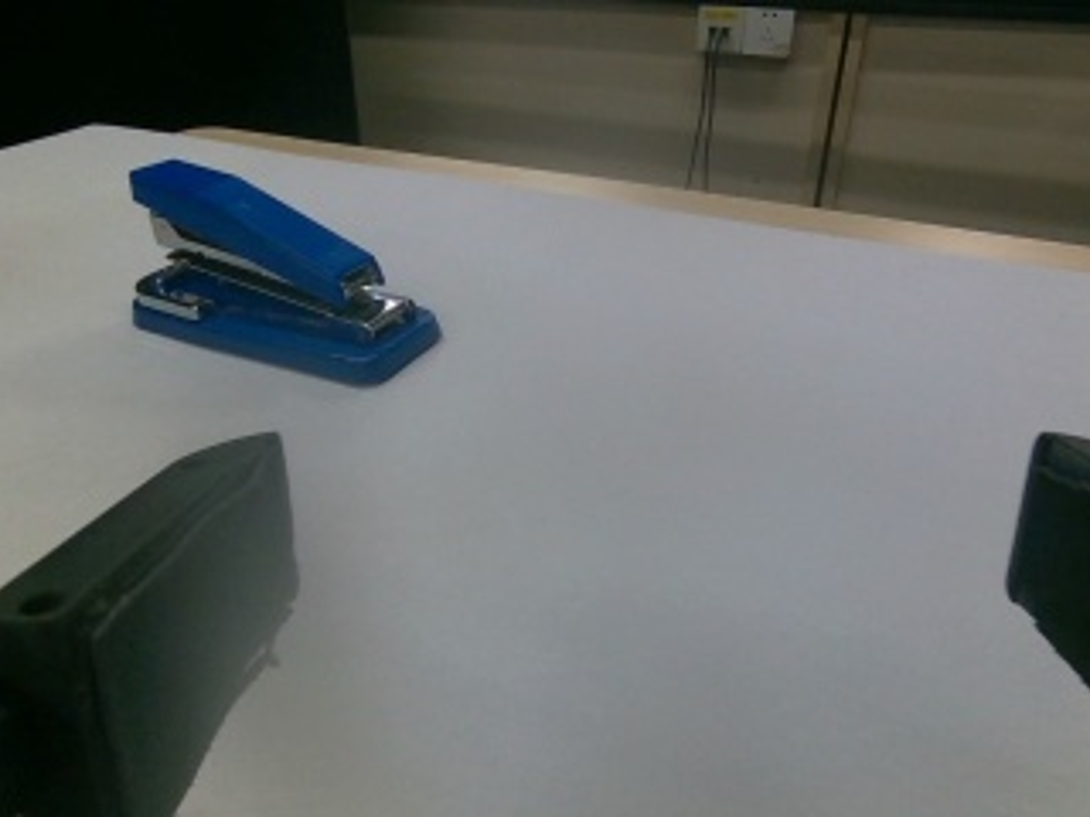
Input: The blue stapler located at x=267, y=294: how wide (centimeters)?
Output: Just about 5.8 centimeters.
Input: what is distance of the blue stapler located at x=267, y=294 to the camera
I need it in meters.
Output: The depth is 0.290 meters.
